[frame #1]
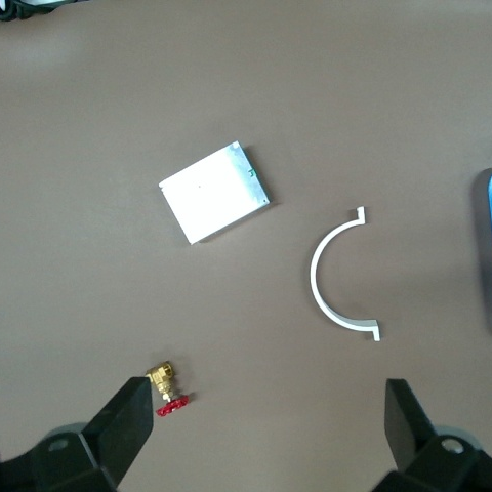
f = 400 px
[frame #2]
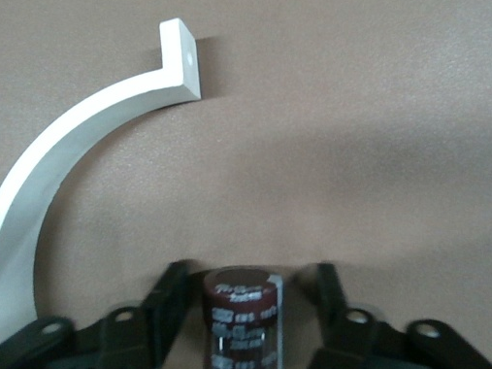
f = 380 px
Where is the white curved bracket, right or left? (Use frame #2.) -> left
